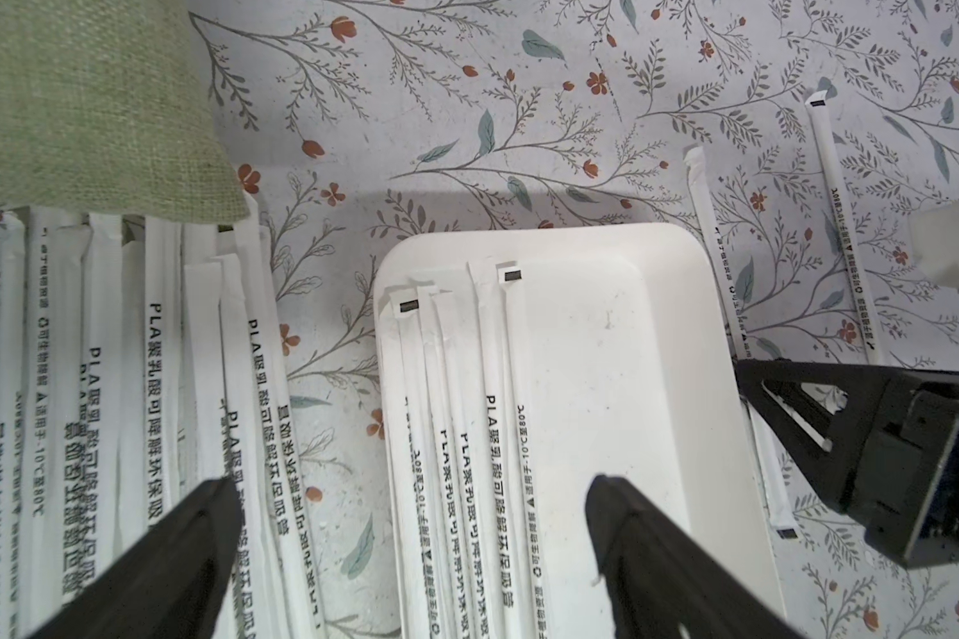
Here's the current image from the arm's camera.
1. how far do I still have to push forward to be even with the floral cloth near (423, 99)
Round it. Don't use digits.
Twenty centimetres
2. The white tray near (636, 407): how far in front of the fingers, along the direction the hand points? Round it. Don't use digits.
Twelve centimetres
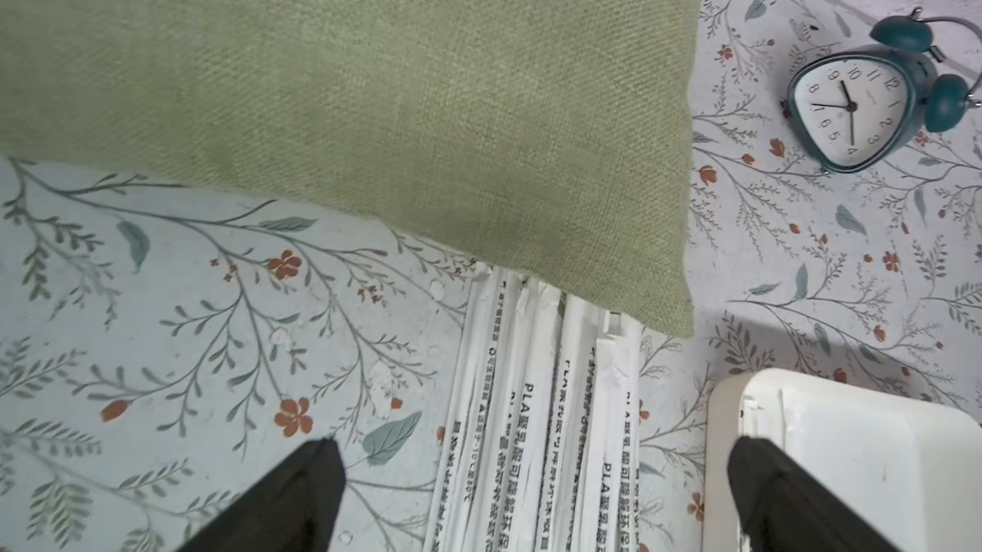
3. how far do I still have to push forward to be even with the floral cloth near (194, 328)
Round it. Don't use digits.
Eleven centimetres
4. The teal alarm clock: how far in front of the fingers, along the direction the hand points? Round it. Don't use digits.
Twenty-five centimetres
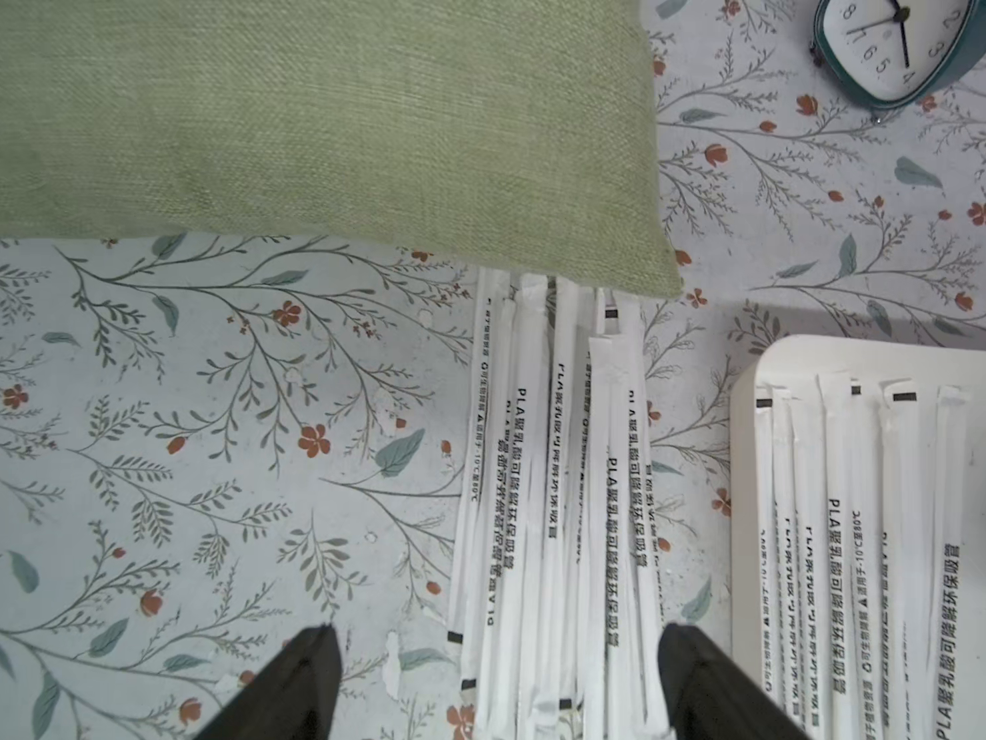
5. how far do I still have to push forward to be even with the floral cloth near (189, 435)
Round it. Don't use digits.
Sixteen centimetres
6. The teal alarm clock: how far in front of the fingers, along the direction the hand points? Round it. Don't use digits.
Twenty-six centimetres
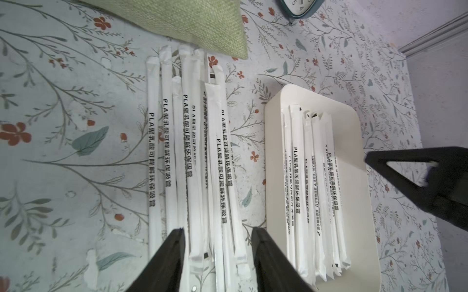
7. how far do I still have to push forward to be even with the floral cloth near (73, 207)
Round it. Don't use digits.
Four centimetres
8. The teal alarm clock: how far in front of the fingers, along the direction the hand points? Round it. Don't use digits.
Twenty-nine centimetres
